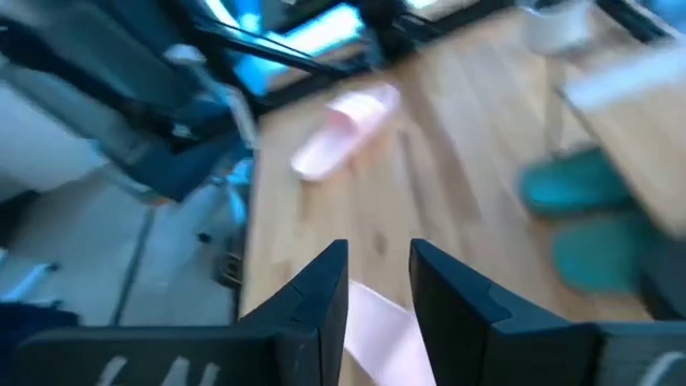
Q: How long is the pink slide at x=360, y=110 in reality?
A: 24.7 centimeters
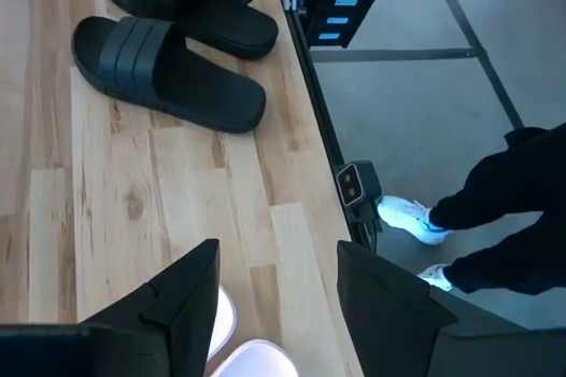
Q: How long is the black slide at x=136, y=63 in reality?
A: 25.3 centimeters
